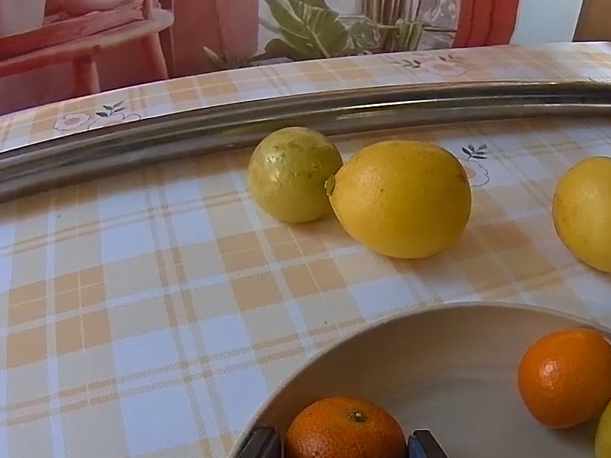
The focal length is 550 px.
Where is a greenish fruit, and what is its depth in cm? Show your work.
Position in the image: (294, 174)
Edges: (282, 222), (303, 127)
Size in pixels = √((303 - 282)² + (222 - 127)²) = 97 px
Physical size ≈ 4.8 cm
Depth = focal length × physical size / size in pixels = 550 × 4.8 / 97 = 27.2 cm
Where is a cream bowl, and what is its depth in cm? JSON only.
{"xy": [425, 344], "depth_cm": 20.2}
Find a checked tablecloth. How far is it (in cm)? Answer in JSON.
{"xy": [54, 292], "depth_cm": 23.2}
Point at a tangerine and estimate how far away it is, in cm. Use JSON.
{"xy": [342, 439], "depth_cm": 15.2}
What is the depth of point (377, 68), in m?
0.421
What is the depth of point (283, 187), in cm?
25.3
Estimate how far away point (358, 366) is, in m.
0.191
